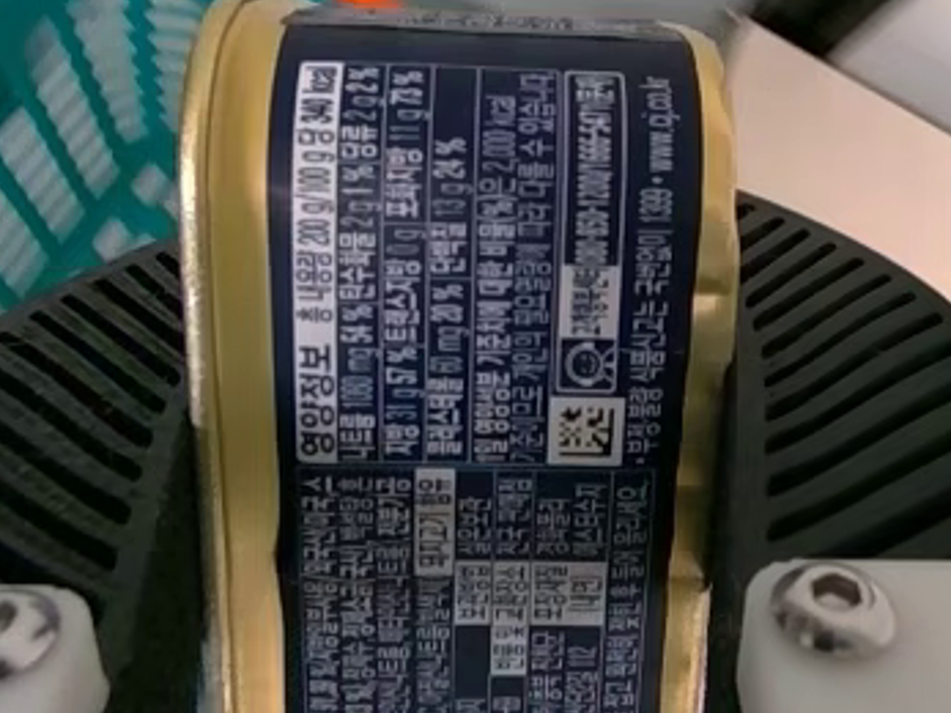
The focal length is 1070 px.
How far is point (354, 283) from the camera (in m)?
0.10
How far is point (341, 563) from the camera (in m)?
0.10
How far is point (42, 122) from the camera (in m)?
0.49
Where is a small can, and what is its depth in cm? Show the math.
Pixel: (456, 220)
Endpoints: (200, 430), (720, 405)
Apparent size = sqrt((720 - 200)^2 + (430 - 405)^2) = 521 px
Real size: about 4.8 cm
Depth = focal length * real size / apparent size = 1070 * 4.8 / 521 = 9.9 cm
